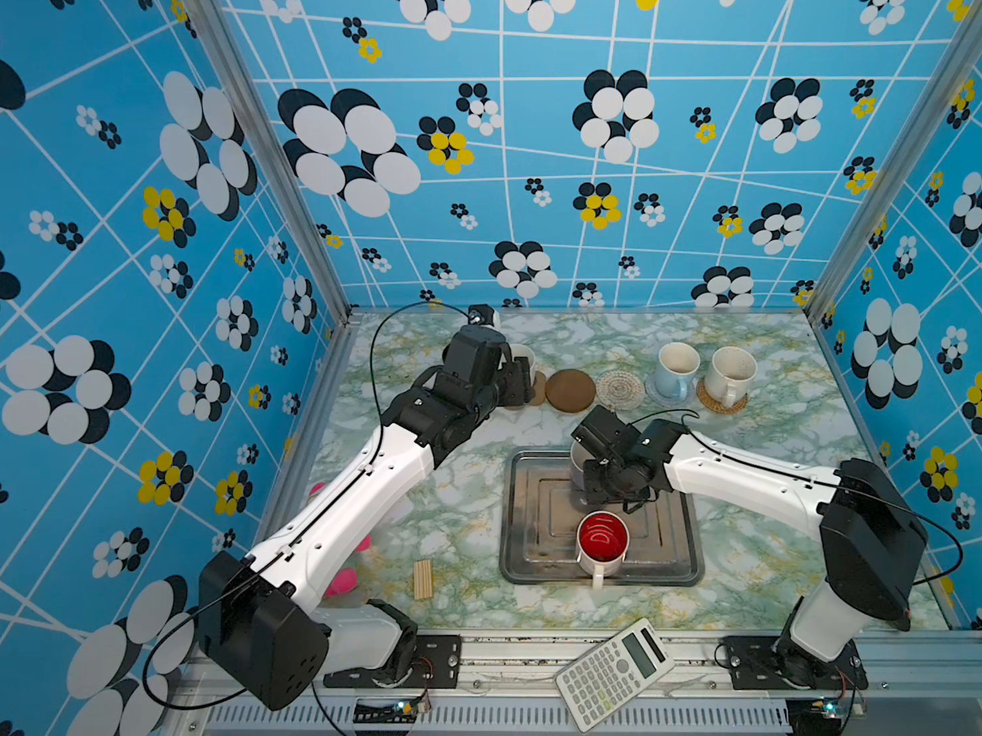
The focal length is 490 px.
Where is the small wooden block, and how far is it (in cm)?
(422, 570), 82.8 cm
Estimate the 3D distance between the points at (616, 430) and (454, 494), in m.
0.408
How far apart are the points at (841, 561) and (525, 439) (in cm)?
63.5
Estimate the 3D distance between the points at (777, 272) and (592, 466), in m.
0.728
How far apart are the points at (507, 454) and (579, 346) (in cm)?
32.3
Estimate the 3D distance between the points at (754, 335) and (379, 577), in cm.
95.2
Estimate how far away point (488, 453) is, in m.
0.983
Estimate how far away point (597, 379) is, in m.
1.095
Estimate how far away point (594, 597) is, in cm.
81.2
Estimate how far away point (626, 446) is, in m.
0.668
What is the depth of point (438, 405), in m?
0.547
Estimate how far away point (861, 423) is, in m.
1.077
